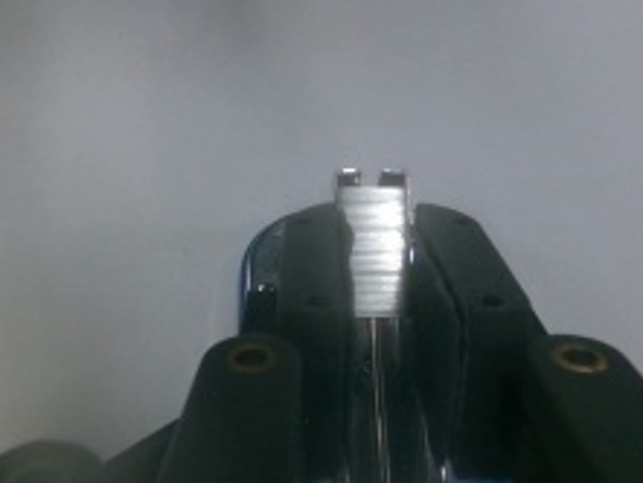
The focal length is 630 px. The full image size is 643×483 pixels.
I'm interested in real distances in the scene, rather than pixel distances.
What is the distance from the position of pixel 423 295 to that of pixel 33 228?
0.386 feet

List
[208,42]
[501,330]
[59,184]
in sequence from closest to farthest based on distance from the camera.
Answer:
[501,330], [59,184], [208,42]

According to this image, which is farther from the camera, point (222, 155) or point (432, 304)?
point (222, 155)

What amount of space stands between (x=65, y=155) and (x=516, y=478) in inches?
5.78

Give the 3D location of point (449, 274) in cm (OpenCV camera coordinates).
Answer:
(1.6, 0.4, 8.2)

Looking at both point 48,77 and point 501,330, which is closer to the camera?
point 501,330

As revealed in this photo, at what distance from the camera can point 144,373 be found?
149 mm

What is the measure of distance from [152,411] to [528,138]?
4.82 inches

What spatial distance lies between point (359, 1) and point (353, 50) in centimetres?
2.1

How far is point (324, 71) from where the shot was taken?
0.187m

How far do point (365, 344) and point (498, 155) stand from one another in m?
0.101

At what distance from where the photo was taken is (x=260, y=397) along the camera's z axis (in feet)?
0.205

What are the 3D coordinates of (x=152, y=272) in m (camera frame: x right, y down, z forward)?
(-0.043, 0.008, 0.160)

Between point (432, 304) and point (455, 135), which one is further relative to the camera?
point (455, 135)

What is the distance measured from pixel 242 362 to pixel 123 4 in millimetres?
165

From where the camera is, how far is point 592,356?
0.069 metres

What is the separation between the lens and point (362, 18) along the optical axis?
0.196 meters

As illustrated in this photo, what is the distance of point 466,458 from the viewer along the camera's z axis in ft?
0.250

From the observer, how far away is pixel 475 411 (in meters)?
0.075

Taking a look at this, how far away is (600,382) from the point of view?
0.210 ft

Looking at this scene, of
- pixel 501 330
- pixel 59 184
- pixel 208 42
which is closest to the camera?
pixel 501 330

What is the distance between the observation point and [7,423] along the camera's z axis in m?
0.144

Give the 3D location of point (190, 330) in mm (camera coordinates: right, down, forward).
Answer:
(-32, 21, 153)
